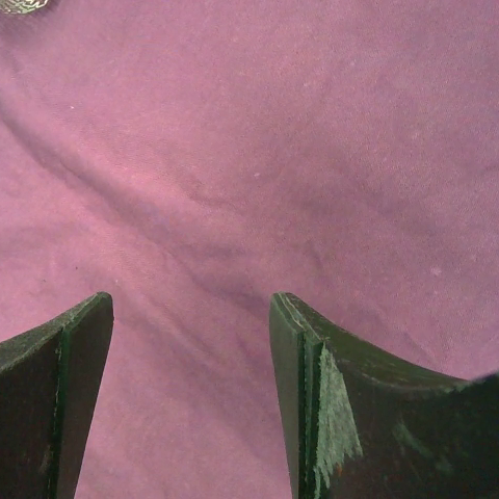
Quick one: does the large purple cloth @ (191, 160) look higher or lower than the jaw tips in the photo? higher
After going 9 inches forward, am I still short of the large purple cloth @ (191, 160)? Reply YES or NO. NO
